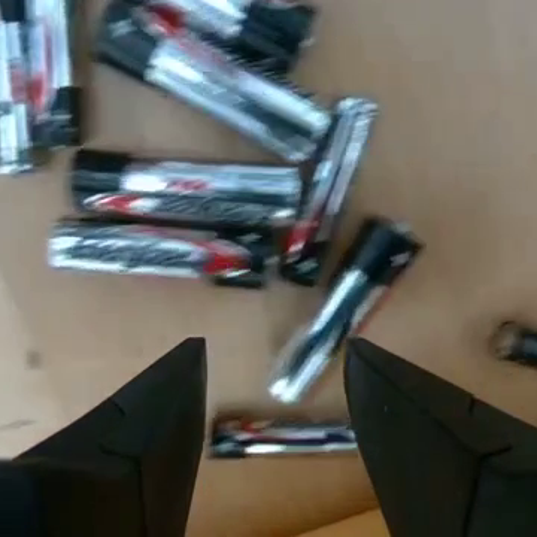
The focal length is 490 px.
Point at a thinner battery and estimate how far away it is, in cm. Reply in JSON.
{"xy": [94, 245], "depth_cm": 10.9}
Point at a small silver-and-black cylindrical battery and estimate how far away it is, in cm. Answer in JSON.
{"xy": [206, 194], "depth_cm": 10.5}
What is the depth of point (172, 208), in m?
0.106
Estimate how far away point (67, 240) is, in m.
0.109
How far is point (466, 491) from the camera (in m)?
0.064
